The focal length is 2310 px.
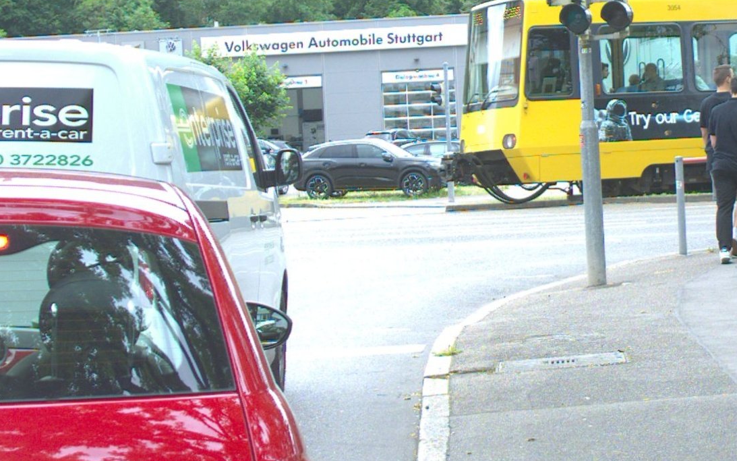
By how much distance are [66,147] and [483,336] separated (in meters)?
7.23

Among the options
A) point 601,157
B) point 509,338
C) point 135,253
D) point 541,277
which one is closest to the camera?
point 135,253

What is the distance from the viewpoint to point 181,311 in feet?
14.9

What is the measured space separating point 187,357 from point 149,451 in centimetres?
38

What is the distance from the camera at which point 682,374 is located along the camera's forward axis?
12897 millimetres

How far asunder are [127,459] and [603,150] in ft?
107

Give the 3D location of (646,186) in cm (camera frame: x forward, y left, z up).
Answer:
(3732, -450, 70)

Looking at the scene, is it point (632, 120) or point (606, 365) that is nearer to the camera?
point (606, 365)

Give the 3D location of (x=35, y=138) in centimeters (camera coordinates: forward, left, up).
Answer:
(920, 132, 36)

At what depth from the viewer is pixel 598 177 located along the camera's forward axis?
121ft

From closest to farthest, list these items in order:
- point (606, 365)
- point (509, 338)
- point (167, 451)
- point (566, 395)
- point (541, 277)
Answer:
point (167, 451) → point (566, 395) → point (606, 365) → point (509, 338) → point (541, 277)

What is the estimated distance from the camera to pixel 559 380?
12984 mm

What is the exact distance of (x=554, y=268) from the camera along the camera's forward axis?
23215 millimetres

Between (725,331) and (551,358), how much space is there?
5.02ft

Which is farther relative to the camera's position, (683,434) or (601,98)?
(601,98)

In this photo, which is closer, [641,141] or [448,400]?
[448,400]

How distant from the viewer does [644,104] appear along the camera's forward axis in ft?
121

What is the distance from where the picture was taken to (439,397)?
13.5m

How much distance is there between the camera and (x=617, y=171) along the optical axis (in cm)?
3688

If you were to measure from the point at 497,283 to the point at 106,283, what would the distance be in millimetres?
16654

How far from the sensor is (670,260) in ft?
76.2

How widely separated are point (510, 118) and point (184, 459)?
1276 inches

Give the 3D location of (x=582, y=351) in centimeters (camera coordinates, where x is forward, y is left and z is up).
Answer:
(1425, -132, -74)
